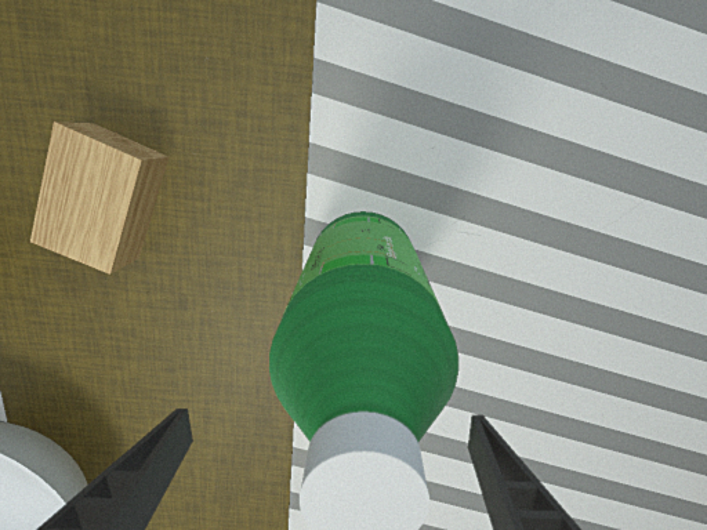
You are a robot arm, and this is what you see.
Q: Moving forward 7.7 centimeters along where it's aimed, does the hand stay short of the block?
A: yes
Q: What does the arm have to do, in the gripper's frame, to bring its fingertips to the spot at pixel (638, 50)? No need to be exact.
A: right 16 centimeters; up 12 centimeters; forward 16 centimeters
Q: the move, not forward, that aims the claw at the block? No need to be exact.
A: left 14 centimeters; up 5 centimeters
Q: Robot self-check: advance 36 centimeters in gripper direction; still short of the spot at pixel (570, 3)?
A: no
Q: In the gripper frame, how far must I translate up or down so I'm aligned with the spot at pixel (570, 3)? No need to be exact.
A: up 15 centimeters
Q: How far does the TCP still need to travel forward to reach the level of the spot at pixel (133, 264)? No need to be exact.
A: ~15 centimeters
